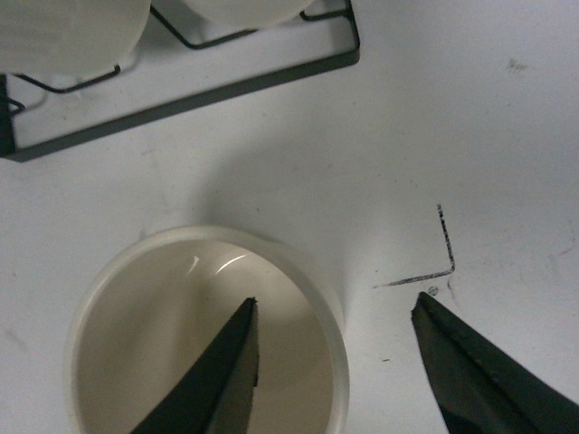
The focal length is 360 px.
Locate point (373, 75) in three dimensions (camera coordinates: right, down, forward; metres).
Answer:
(0.046, -0.080, 0.197)

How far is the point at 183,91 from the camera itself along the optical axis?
21.0 cm

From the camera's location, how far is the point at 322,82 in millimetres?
202

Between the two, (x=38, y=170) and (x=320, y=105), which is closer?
(x=320, y=105)

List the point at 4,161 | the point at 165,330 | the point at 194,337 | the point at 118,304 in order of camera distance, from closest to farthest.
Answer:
the point at 118,304, the point at 165,330, the point at 194,337, the point at 4,161

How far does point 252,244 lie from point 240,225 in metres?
0.091

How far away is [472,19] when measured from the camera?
19.2 centimetres

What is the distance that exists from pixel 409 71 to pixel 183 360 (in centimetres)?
18.9

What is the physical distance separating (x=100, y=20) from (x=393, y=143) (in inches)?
5.57

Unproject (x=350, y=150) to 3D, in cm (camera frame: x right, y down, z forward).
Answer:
(3.3, -3.9, 19.6)

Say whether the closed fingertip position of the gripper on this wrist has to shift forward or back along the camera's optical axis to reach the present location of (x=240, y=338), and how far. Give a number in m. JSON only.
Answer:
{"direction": "back", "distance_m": 0.018}

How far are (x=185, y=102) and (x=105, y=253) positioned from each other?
103mm

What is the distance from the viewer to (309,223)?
0.645ft

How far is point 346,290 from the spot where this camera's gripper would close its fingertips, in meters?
0.094

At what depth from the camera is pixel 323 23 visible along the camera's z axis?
19.8 centimetres

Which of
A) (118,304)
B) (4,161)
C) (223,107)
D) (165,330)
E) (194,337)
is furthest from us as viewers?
(4,161)

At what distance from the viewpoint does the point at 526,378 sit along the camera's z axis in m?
0.067

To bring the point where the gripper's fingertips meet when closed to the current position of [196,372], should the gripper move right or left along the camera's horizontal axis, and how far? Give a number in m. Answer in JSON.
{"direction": "left", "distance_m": 0.027}

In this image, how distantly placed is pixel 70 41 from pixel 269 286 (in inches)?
5.39

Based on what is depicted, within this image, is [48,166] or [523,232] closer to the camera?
[523,232]

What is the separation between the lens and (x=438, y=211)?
0.186 metres

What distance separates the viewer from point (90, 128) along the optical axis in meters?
0.219

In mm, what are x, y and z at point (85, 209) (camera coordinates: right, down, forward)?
(-126, -7, 221)

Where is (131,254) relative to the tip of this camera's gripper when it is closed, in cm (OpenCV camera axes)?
(-6.2, -1.1, 2.2)

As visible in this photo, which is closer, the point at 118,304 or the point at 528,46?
the point at 118,304

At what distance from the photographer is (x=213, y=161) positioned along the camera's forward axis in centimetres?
20.9
